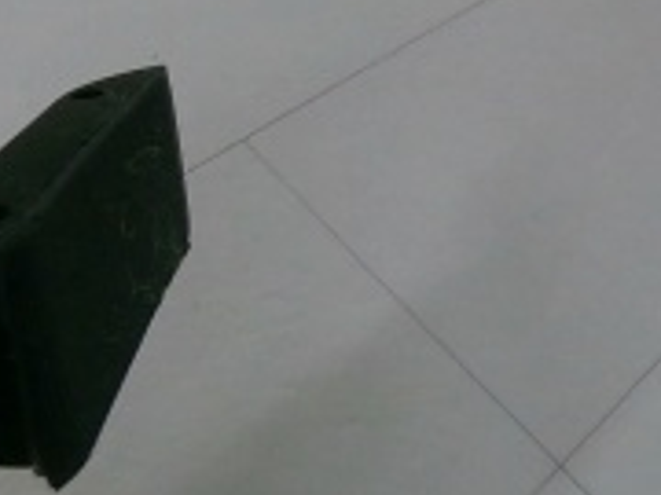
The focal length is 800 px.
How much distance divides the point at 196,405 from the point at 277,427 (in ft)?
0.05

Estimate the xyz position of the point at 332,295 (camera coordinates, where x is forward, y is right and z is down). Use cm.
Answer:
(15.4, 0.1, 0.9)

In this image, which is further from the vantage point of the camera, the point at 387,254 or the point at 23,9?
the point at 23,9

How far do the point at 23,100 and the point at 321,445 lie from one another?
0.327 feet

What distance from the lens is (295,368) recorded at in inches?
5.76

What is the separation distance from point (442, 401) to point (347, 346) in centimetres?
2.0

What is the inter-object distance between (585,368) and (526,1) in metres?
0.10

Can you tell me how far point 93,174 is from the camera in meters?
0.08

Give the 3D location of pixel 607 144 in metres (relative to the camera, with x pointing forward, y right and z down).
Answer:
(0.175, 0.064, -0.023)

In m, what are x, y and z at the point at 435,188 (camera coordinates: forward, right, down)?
(0.168, 0.023, -0.013)

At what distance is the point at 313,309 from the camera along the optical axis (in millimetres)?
152

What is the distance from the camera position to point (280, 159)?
0.17 metres

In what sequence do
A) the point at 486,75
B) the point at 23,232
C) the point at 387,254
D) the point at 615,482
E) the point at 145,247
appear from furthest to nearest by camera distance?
the point at 486,75 → the point at 387,254 → the point at 615,482 → the point at 145,247 → the point at 23,232

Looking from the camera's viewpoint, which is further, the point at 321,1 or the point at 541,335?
the point at 321,1

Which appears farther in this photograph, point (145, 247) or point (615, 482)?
point (615, 482)

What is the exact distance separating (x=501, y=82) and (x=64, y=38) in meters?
0.10

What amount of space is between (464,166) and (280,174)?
0.129ft

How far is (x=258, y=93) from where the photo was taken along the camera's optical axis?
0.595 ft

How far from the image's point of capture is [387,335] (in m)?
0.15

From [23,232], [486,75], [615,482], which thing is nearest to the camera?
[23,232]

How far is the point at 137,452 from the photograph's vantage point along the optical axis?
0.14 meters

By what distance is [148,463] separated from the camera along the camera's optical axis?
0.452ft

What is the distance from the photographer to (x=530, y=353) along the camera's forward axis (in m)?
0.15
